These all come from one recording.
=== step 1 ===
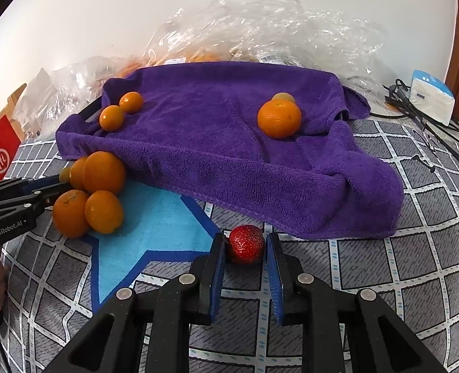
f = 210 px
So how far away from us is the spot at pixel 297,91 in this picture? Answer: approximately 234 mm
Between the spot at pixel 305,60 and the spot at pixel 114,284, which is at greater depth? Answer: the spot at pixel 305,60
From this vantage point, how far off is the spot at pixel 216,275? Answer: approximately 82 mm
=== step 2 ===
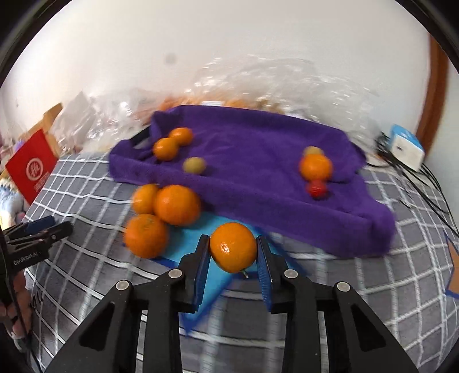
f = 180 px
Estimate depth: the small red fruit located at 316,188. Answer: approximately 173 mm
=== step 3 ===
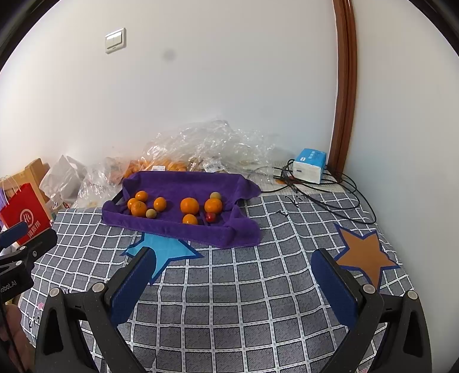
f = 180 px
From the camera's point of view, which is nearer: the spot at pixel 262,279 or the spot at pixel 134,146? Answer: the spot at pixel 262,279
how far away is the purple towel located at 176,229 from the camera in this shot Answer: approximately 340 mm
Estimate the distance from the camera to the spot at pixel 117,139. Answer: approximately 602 mm
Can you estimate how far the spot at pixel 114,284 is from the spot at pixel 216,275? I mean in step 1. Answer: approximately 82 mm
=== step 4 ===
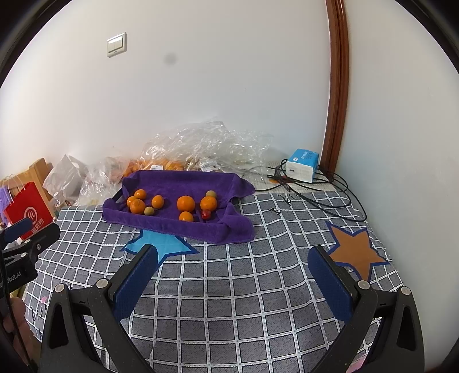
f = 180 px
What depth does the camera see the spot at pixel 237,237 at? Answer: approximately 338 mm
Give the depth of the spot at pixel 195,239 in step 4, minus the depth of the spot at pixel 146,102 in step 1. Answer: 78 mm
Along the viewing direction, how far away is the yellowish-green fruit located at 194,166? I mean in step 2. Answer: approximately 200 mm
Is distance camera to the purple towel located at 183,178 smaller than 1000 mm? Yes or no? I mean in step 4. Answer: yes
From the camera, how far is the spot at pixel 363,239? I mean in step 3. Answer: approximately 309 mm
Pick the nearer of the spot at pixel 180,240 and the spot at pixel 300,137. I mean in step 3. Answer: the spot at pixel 180,240
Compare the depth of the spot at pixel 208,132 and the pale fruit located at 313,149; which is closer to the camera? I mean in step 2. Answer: the pale fruit located at 313,149
